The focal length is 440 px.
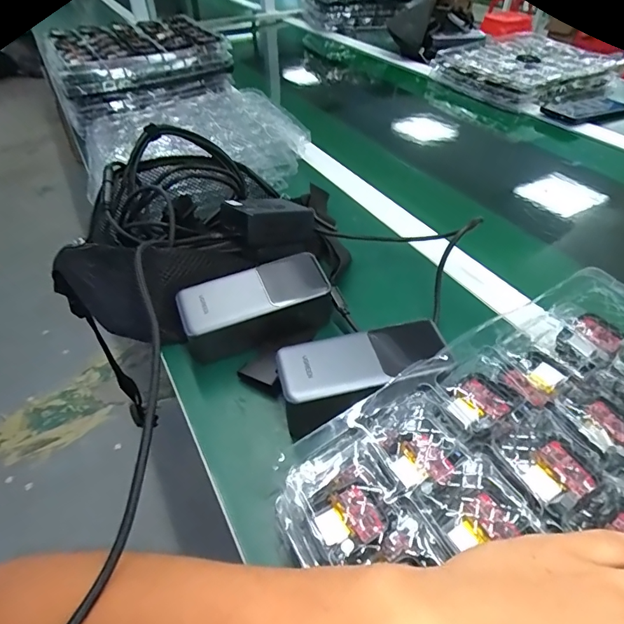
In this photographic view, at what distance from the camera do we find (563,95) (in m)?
0.840

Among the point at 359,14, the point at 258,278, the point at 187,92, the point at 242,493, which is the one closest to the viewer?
the point at 242,493

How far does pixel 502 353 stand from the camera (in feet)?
0.996

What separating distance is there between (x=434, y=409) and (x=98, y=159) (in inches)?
24.56

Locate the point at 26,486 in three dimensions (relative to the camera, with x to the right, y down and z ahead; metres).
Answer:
(-0.682, 0.416, 1.048)

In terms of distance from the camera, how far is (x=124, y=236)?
0.466 metres

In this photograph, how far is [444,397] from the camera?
285 millimetres

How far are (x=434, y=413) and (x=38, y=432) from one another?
3.892 feet

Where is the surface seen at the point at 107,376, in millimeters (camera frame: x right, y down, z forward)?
(-610, 194, 1309)

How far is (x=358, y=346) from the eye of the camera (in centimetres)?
33.8

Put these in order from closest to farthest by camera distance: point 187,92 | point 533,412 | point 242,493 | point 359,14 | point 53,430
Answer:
point 533,412 → point 242,493 → point 187,92 → point 53,430 → point 359,14

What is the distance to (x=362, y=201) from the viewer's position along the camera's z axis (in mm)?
713

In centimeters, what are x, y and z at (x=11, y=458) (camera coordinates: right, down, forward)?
(-74.1, 36.2, 108.1)

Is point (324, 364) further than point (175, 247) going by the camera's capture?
No

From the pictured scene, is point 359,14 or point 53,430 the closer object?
point 53,430

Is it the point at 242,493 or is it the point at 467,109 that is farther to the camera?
the point at 467,109

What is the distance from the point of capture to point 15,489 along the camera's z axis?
1045mm

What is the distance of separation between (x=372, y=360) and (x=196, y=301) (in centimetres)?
16.1

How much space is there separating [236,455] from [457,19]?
46.39 inches

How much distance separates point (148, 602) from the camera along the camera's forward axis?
0.663ft

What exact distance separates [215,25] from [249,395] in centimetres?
144.7

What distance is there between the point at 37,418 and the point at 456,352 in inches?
47.68

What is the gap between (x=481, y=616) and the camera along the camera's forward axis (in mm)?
163
